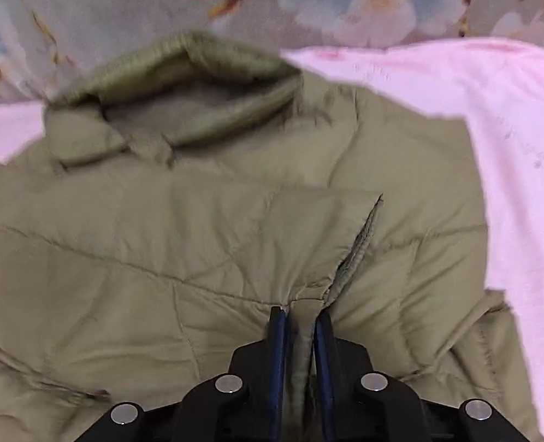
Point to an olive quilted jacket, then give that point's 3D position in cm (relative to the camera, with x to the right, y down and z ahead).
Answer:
(187, 261), at (-4.2, 2.0, 16.0)

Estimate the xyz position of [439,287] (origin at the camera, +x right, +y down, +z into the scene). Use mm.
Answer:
(73, 29, 132)

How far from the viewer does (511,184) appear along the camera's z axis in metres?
0.202

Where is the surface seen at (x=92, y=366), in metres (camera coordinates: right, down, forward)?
(-0.087, 0.068, 0.134)

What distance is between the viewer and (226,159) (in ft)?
0.720

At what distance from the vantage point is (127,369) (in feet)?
0.435

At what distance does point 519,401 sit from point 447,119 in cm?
18.6

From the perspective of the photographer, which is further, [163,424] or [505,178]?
[505,178]

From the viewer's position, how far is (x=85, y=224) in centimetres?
18.7

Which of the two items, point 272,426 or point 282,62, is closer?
point 272,426

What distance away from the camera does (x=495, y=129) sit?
0.245 metres

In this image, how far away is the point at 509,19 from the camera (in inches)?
11.07

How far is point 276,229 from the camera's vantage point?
0.520 feet

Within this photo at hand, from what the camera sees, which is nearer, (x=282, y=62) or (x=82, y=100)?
(x=282, y=62)

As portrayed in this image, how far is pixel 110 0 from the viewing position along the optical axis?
330 mm

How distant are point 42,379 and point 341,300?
0.517ft

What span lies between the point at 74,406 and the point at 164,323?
0.222ft

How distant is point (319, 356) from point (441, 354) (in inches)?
2.38
